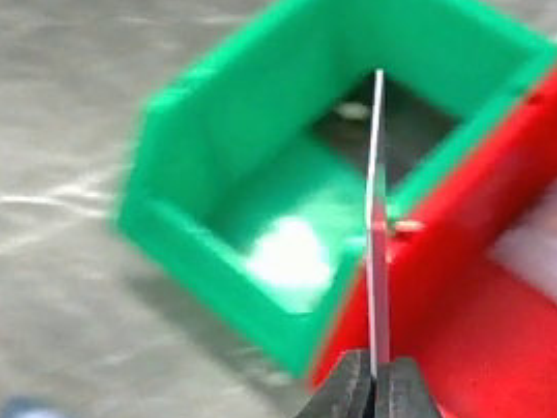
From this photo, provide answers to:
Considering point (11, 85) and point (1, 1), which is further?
point (1, 1)

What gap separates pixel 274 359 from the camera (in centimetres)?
34.1

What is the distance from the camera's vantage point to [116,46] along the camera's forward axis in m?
0.493

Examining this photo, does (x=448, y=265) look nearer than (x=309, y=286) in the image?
Yes

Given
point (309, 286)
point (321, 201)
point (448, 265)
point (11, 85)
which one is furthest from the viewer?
point (11, 85)

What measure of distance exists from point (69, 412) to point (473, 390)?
0.584ft

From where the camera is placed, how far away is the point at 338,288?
0.313m

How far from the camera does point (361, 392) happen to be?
0.119m

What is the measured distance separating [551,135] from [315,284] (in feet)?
0.427

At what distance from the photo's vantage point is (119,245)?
0.417 m

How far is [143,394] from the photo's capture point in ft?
1.216

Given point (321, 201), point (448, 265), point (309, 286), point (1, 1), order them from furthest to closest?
point (1, 1)
point (321, 201)
point (309, 286)
point (448, 265)

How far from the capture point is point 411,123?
433mm

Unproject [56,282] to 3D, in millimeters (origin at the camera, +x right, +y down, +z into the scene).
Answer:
(-104, 36, 409)

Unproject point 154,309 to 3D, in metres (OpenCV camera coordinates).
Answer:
(-0.057, 0.048, 0.394)

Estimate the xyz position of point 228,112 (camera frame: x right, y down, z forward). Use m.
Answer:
(-0.022, -0.044, 0.389)

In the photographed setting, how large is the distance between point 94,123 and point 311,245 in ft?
0.470

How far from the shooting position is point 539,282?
0.366 metres

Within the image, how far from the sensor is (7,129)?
46.7 centimetres

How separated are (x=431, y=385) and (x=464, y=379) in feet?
0.049

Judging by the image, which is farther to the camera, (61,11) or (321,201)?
(61,11)

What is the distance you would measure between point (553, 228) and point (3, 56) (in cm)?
32.4

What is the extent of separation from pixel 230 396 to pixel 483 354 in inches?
4.50
